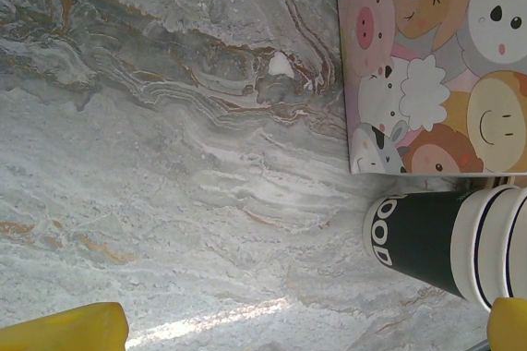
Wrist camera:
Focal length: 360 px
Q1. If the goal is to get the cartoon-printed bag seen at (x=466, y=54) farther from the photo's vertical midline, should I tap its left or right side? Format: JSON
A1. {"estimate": "left"}

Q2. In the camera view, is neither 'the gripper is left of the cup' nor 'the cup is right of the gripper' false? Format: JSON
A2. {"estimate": "yes"}

